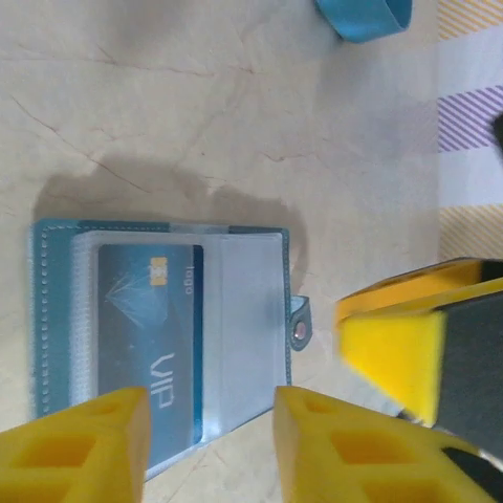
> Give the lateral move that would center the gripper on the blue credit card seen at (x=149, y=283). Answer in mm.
23 mm left, more or less.
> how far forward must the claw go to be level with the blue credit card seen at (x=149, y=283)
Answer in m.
0.067 m forward.
